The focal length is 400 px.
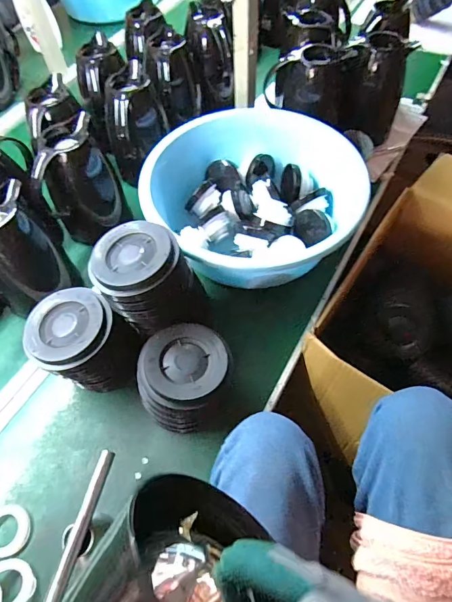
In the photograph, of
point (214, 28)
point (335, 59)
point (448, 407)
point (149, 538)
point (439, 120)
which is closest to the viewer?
point (149, 538)

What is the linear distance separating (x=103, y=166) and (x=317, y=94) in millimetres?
431

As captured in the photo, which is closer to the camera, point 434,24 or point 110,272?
point 110,272

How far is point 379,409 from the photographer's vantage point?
1.602ft

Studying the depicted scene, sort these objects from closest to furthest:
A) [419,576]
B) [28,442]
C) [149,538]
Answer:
[149,538] < [419,576] < [28,442]

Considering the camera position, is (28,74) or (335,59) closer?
(335,59)

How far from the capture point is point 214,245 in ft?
2.376

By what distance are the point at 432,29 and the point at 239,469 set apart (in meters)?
1.385

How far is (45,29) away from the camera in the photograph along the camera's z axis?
99.7 cm

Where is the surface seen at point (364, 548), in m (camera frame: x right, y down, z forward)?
(0.154, 0.277, 0.443)

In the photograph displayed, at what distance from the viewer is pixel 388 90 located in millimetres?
814

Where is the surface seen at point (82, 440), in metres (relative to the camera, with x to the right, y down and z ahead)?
(-0.210, 0.203, 0.579)

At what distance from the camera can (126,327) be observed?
0.614 metres

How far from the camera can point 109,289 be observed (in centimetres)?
51.6

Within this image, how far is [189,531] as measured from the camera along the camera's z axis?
10.92 inches

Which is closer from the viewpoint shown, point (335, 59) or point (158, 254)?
point (158, 254)

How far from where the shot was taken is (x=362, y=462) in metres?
0.496

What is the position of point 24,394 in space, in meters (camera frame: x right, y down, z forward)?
(-0.311, 0.145, 0.614)

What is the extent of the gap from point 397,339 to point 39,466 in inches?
26.09

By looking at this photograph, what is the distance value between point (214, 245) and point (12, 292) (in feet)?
1.127

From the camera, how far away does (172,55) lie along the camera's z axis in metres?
0.792

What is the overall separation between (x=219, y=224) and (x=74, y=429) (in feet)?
1.371

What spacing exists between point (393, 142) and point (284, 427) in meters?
0.728
